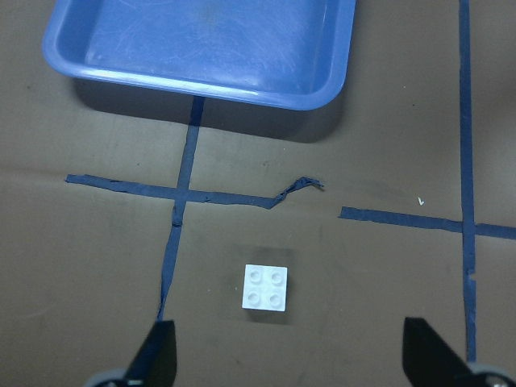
How far ahead of your fingertips is the blue tray near (271, 52), counting only the way the gripper faces in cm? -> 21.1 centimetres
How much should the claw move across and up or down to aim at the blue tray near (271, 52) in cm? -> left: 0.2 centimetres and up: 16.7 centimetres
